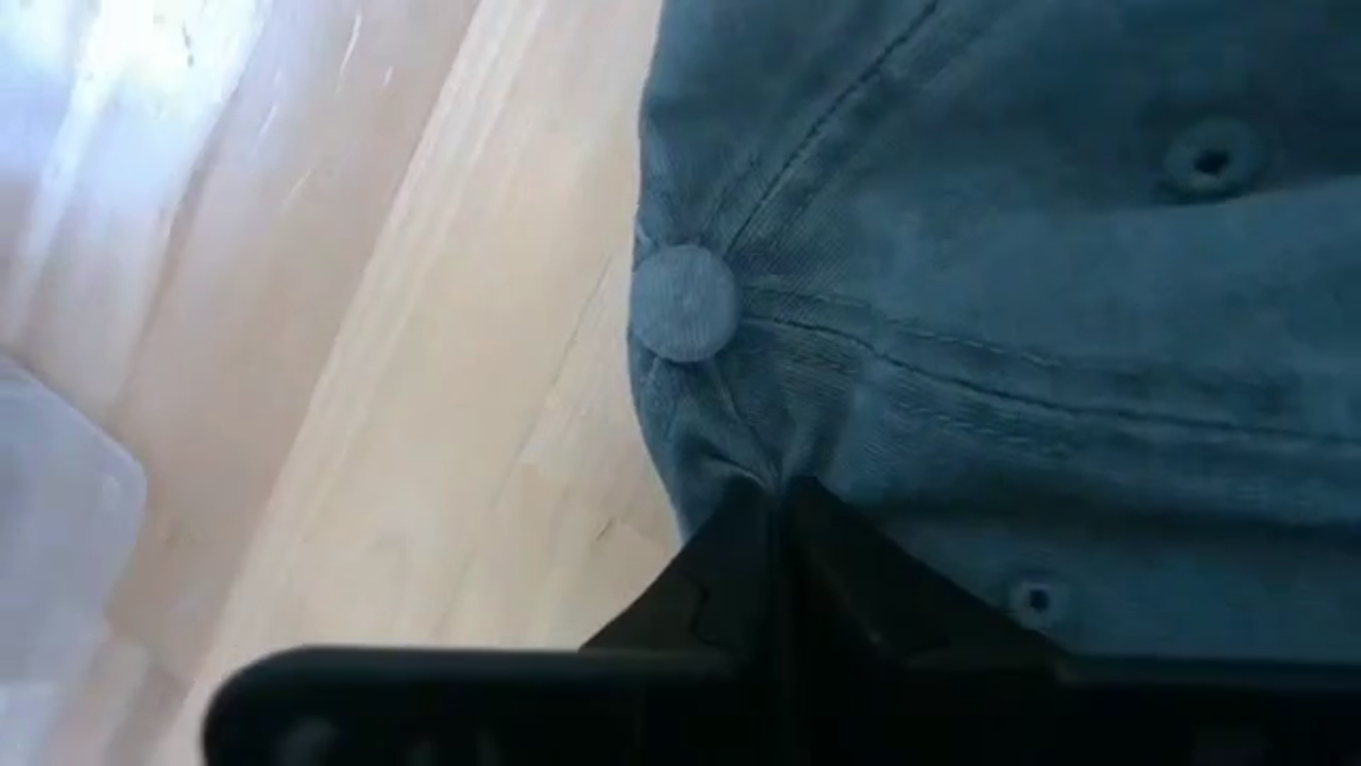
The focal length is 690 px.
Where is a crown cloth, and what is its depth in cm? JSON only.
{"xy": [749, 473], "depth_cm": 10.7}
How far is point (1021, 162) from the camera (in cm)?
9.9
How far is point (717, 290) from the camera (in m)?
0.108
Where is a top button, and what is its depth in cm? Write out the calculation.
Position in the image: (685, 303)
Opposite edges: (684, 245), (684, 362)
Size in the image = 362 - 245 = 117 px
Actual size ≈ 1.8 cm
Depth = focal length · actual size / size in the image = 690 · 1.8 / 117 = 10.6 cm
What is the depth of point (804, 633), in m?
0.077
